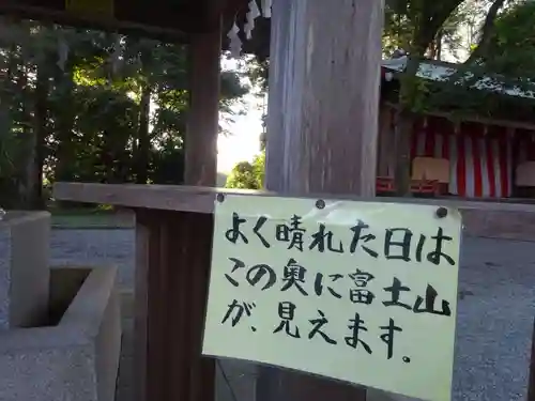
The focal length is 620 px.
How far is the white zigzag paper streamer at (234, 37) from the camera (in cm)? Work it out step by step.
Endpoints: (232, 24), (238, 57)
Physical span: about 22.7 cm
Span in pixels = sqrt((238 - 232)^2 + (57 - 24)^2) = 34 px
Depth = focal length * physical span / span in pixels = 620 * 22.7 / 34 = 413.9 cm
